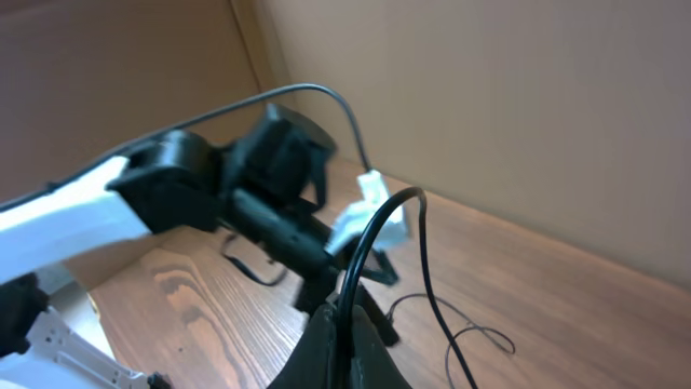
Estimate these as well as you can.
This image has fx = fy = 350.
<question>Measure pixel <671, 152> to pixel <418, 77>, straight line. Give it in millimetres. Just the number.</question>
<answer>457</answer>
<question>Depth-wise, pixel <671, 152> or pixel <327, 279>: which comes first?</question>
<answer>pixel <327, 279></answer>
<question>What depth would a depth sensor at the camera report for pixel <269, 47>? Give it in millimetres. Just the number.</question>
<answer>1036</answer>
